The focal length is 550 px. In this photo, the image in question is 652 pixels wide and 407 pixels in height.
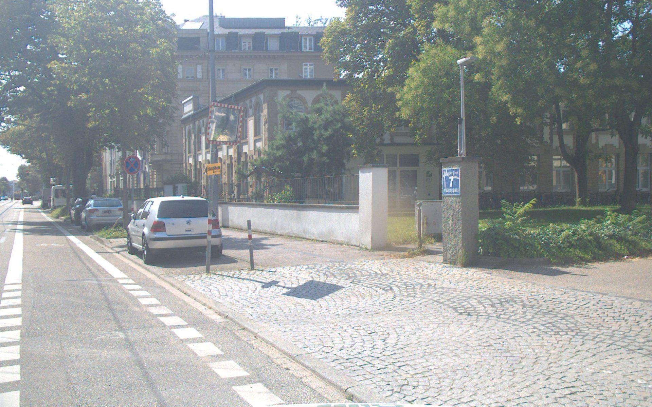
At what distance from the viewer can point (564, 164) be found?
115 feet

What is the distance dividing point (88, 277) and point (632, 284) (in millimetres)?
9086

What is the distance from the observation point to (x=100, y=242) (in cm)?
1880

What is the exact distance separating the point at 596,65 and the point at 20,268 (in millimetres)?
14787

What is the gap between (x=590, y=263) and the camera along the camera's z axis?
10057 mm

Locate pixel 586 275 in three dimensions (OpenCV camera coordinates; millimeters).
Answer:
(4065, 1152, 8745)

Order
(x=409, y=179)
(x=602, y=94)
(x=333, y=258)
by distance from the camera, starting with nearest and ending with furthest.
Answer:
(x=333, y=258) → (x=602, y=94) → (x=409, y=179)

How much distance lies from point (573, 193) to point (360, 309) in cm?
3091

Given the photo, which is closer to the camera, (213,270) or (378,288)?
(378,288)

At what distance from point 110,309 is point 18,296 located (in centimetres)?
175

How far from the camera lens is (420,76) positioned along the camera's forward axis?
1960cm

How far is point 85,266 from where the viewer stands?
1180 centimetres

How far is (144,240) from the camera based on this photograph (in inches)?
471

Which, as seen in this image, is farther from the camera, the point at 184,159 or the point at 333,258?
the point at 184,159

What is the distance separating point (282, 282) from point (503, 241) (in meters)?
4.14

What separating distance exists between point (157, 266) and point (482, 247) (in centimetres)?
670

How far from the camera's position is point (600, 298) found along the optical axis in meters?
7.15

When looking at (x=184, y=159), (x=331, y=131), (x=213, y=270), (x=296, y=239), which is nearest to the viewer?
(x=213, y=270)

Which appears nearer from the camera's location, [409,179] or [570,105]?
[570,105]

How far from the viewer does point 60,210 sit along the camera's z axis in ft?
157

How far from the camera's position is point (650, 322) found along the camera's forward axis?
5.92 metres

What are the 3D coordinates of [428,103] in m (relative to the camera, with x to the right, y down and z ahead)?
(3.46, -3.31, 19.65)

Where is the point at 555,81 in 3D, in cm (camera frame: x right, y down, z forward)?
(591, -299, 1447)
